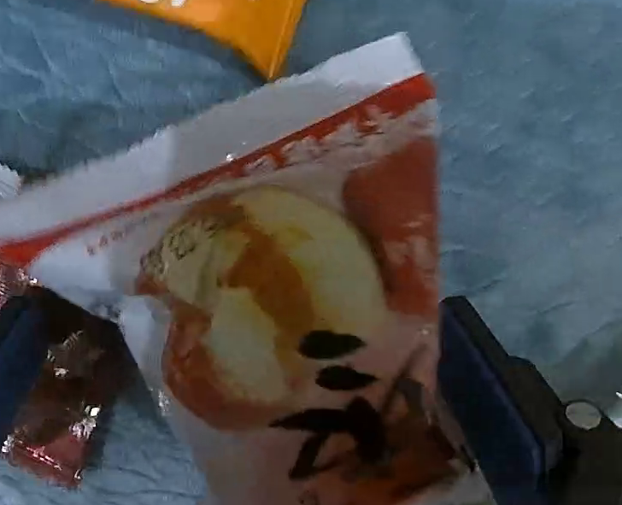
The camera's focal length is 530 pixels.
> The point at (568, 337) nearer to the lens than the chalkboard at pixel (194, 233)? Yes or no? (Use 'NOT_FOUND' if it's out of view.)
NOT_FOUND
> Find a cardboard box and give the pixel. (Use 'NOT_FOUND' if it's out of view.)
NOT_FOUND
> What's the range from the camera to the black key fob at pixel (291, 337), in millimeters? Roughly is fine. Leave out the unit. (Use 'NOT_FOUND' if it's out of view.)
NOT_FOUND
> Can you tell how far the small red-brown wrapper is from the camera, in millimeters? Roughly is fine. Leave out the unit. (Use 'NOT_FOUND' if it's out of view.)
124
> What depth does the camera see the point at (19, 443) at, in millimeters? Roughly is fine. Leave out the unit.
125
